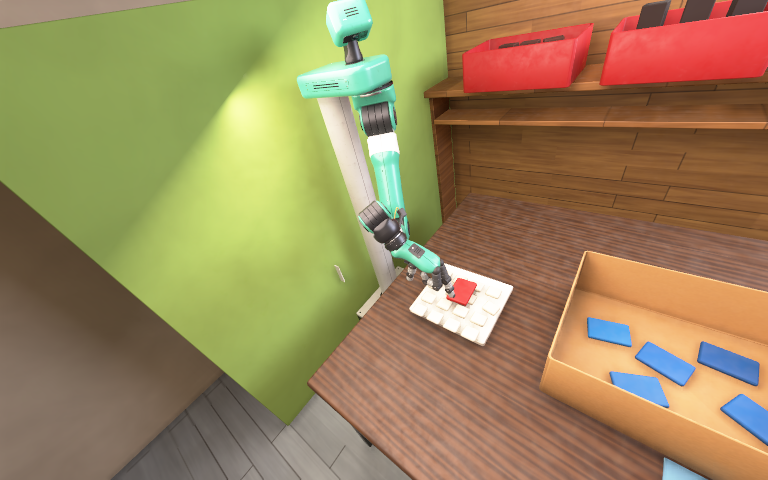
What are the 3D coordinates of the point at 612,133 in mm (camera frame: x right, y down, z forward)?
(1320, -615, 1630)

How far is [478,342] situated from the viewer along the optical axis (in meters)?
1.001

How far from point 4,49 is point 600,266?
1702mm

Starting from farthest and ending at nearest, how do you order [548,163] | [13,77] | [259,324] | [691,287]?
[548,163]
[259,324]
[691,287]
[13,77]

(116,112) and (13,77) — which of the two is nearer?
(13,77)

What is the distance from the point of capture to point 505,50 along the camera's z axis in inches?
53.06

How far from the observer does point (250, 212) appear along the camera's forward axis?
3.719 feet

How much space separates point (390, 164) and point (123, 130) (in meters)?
0.791

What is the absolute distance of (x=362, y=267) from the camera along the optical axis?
5.869 ft

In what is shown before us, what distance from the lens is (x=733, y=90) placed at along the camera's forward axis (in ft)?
4.181

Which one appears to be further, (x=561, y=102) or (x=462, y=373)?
(x=561, y=102)

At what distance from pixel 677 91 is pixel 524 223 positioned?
95.9 centimetres

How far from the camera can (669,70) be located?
1073 millimetres

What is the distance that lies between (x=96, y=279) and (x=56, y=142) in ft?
3.144

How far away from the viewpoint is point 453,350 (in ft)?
3.338

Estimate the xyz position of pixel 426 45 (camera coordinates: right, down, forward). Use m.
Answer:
(0.260, -1.189, 1.724)

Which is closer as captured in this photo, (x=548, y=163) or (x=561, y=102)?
(x=561, y=102)

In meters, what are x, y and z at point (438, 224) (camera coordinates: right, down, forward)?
(0.477, -0.136, 2.470)

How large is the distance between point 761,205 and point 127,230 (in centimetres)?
277.0

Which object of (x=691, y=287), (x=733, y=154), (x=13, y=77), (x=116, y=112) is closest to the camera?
(x=13, y=77)

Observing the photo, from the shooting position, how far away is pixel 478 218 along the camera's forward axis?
61.68 inches

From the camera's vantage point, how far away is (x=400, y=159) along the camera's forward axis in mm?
1811

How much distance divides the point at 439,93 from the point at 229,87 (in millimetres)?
1240
